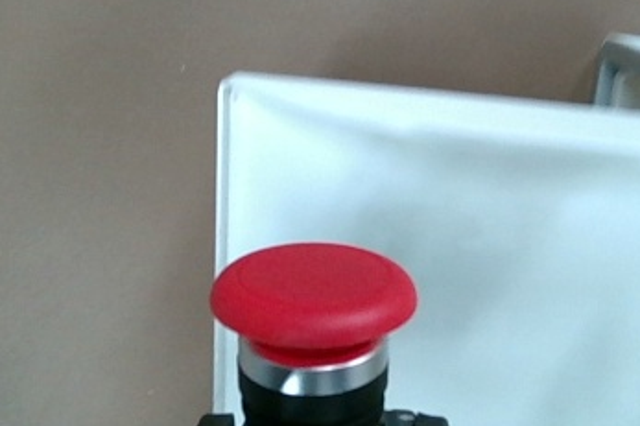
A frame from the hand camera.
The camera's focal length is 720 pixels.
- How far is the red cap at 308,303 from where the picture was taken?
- The camera is 13.5cm from the red cap at 308,303.
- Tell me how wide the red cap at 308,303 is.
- Approximately 4.0cm.
